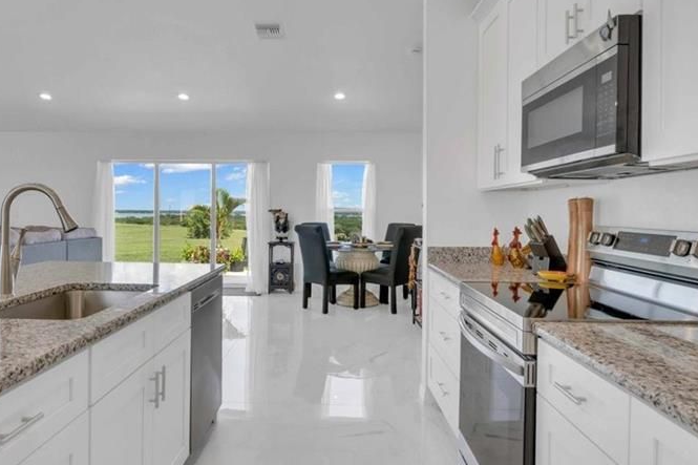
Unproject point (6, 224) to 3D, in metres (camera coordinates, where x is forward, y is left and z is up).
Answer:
(1.69, 1.22, 0.03)

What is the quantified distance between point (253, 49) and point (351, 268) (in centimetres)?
259

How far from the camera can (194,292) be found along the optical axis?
7.05ft

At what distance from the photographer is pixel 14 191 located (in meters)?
1.68

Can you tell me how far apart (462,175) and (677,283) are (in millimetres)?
1425

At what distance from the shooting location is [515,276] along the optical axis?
235 cm

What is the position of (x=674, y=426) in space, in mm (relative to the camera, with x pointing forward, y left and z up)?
(860, -538, -323)

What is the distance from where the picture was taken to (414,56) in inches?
202

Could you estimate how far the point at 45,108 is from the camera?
6.40 metres

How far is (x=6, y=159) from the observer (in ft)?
24.1

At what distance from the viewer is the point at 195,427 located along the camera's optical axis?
2.15 metres

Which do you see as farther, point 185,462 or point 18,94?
point 18,94

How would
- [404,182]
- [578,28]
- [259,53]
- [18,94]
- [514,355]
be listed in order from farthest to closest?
1. [404,182]
2. [18,94]
3. [259,53]
4. [578,28]
5. [514,355]

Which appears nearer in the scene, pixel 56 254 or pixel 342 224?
pixel 56 254

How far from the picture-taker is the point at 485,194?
2.95 m

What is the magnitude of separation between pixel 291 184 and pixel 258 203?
1.83 ft

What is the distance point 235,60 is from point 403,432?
13.6ft

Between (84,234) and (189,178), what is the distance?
5.61 ft

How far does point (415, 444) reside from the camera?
2.49m

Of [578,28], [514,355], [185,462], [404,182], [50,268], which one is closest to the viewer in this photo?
[514,355]

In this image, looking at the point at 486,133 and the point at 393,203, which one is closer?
the point at 486,133

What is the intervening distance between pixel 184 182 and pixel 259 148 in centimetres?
131

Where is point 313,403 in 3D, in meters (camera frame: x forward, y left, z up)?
(2.96, 0.22, -1.02)
